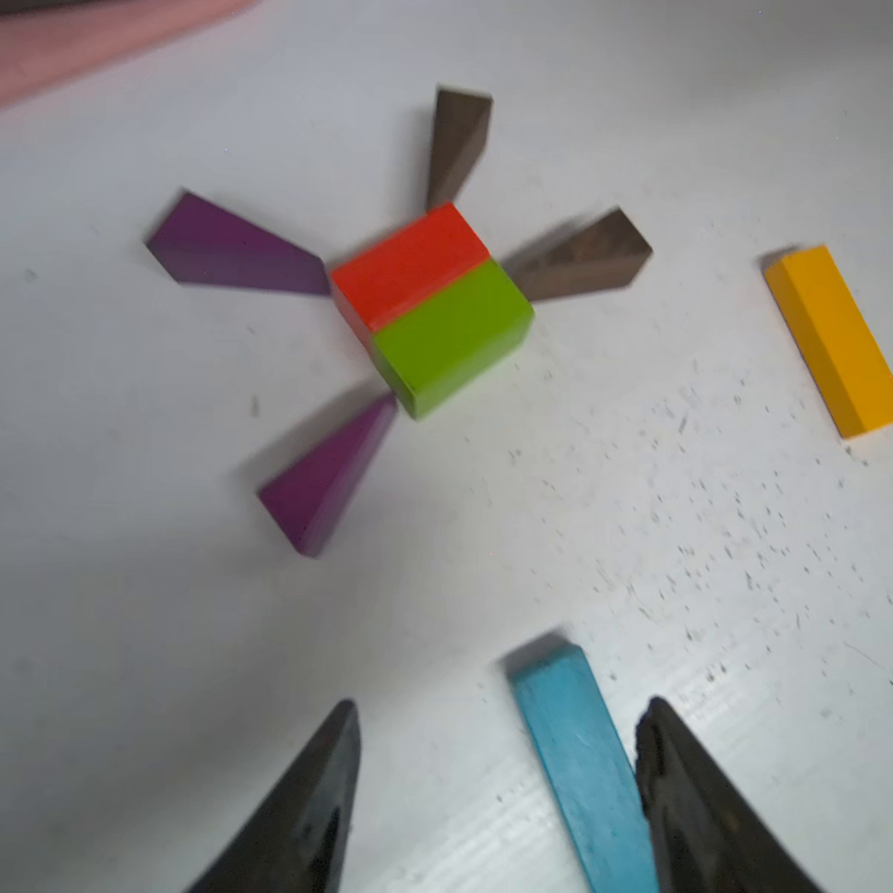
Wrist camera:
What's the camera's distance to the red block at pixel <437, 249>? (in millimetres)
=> Approximately 204 millimetres.
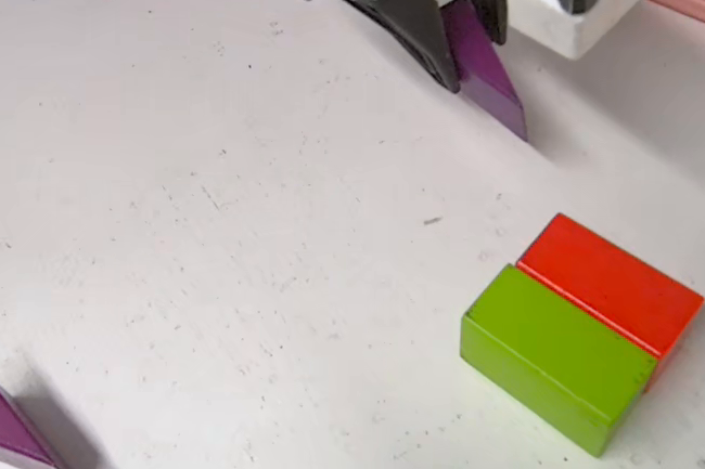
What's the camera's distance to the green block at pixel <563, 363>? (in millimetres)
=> Approximately 249 millimetres.
